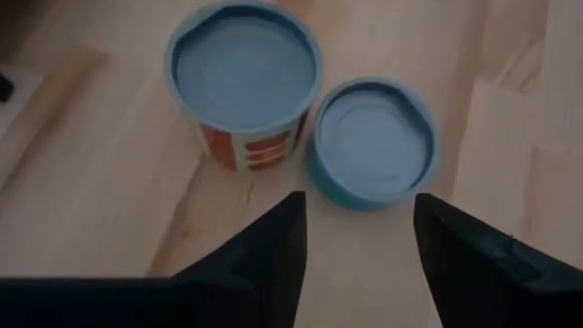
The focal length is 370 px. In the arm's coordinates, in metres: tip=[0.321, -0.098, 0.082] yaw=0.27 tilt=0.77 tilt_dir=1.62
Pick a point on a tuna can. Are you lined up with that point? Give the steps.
Tuna can: at (373, 148)
Spot straight below the gripper: (318, 252)
Gap right in the picture ≈ 0.022 m
Gap up in the picture ≈ 0.049 m
Picture right, in the arm's axes = (cos(yaw), sin(yaw)) = (cos(0.27), sin(0.27)) = (0.964, 0.267)
Picture up, in the arm's axes = (-sin(yaw), cos(yaw)) = (-0.267, 0.964)
Move = gap right × picture right + gap up × picture up = 0.022 × (0.964, 0.267) + 0.049 × (-0.267, 0.964) = (0.008, 0.053) m
New position = tip + move = (0.321, -0.098) + (0.008, 0.053) = (0.329, -0.045) m
Length of the move = √(0.008² + 0.053²) = 0.054 m
Lined up (within 0.02 m)? 0.054 ≥ 0.02, so no
